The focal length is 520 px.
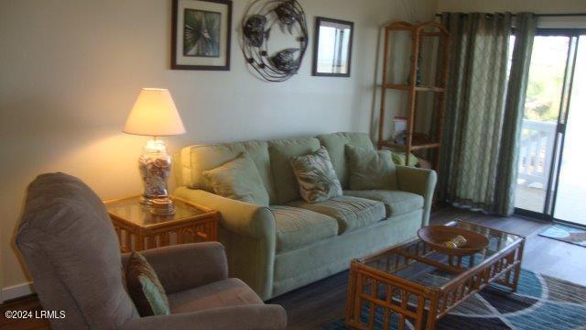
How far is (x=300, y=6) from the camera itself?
4195 mm

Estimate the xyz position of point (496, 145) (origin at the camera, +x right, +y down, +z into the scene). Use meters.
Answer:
(2.08, -0.20, 5.30)

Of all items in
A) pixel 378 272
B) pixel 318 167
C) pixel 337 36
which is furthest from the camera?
pixel 337 36

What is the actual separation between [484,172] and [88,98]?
4027 mm

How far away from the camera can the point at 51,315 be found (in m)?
1.61

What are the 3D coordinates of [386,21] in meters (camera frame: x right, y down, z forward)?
(0.92, -1.41, 5.11)

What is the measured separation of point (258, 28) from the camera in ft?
12.7

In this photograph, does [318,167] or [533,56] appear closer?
[318,167]

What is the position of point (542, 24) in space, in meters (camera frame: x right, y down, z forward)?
(2.40, -1.35, 5.00)

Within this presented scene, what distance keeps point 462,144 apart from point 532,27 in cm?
133

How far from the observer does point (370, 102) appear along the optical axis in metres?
5.16

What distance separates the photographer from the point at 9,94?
275 centimetres

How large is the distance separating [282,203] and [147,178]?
1100 millimetres

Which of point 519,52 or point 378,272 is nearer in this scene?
point 378,272

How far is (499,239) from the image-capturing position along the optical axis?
3.38 meters

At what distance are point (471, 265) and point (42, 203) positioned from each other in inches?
90.6

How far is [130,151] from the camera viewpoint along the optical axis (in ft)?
11.0

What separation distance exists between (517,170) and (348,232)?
260 cm

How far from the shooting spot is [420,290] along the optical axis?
2.50 meters

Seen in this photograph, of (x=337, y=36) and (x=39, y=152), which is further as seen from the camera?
(x=337, y=36)

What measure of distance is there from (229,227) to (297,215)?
1.63ft

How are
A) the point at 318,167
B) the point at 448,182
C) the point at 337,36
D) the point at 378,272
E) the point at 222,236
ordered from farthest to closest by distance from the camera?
the point at 448,182 → the point at 337,36 → the point at 318,167 → the point at 222,236 → the point at 378,272

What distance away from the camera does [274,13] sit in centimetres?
402
